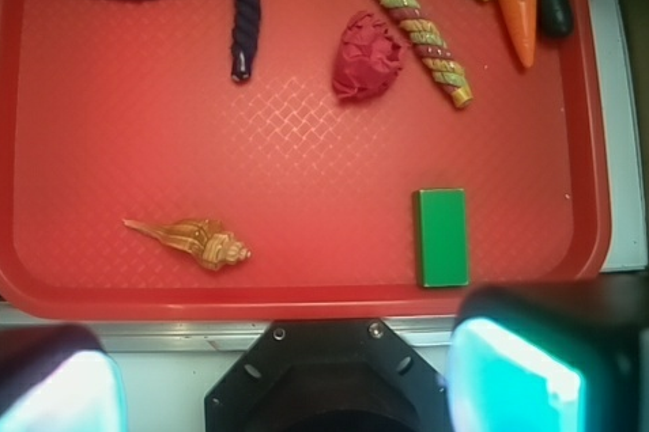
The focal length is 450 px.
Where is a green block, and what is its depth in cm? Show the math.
Position in the image: (441, 211)
Opposite edges: (439, 189), (443, 285)
Span in the image = √((443 − 439)² + (285 − 189)²) = 96 px
Real span ≈ 6.1 cm
Distance from the camera = focal length × real span ÷ span in the image = 450 × 6.1 ÷ 96 = 28.6 cm
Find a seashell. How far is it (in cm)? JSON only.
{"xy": [202, 238], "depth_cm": 27.9}
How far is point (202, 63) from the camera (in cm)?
30.3
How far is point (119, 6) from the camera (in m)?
0.31
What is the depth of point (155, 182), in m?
0.29
